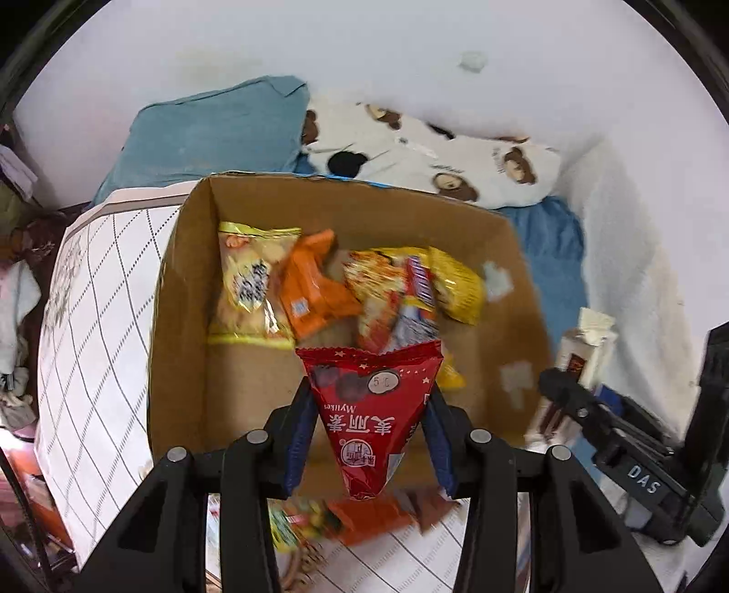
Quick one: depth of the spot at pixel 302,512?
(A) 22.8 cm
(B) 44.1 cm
A
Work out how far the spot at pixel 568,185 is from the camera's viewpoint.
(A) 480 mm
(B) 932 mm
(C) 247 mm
B
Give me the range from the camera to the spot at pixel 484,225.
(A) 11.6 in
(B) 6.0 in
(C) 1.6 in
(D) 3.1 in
A
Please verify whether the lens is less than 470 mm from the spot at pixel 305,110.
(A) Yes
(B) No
B
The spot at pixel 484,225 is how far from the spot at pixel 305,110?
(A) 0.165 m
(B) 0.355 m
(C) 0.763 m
C
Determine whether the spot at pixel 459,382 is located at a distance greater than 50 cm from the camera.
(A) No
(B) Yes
A
